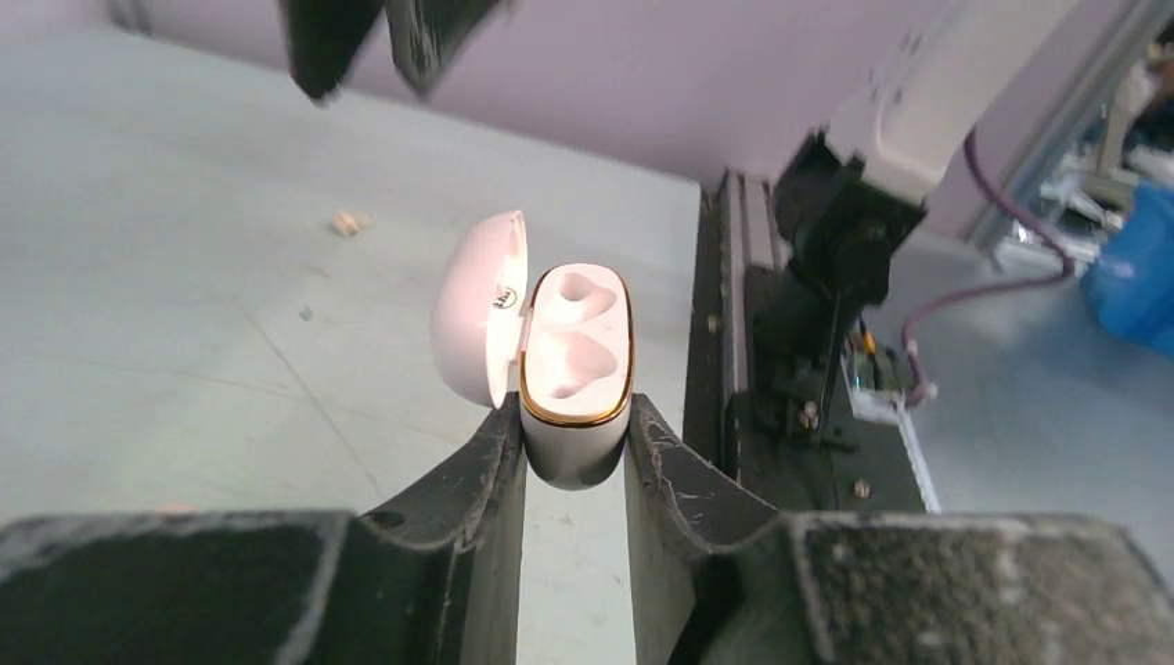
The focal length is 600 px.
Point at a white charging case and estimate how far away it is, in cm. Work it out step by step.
Pixel: (560, 333)
Endpoints: (442, 290), (629, 407)
Size in the image = √((629 - 442)² + (407 - 290)²) = 221 px
Real size ≈ 4.4 cm
Depth = focal length · real size / size in the image = 600 · 4.4 / 221 = 11.9 cm
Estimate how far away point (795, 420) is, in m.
0.381
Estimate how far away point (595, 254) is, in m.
0.509
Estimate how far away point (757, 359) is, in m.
0.423
